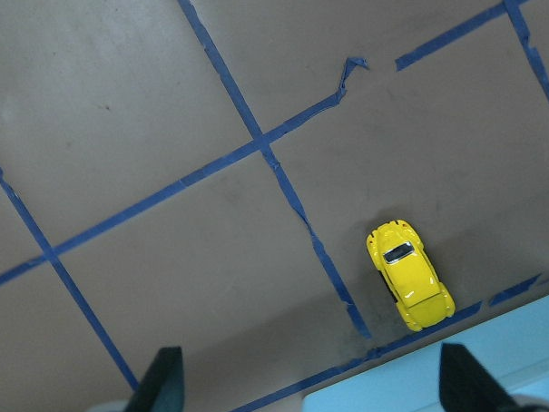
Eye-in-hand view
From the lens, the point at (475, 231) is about 39 centimeters away.
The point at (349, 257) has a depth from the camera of 40 centimeters.
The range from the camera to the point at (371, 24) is 36 centimeters.
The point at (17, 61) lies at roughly 39 centimeters from the camera.
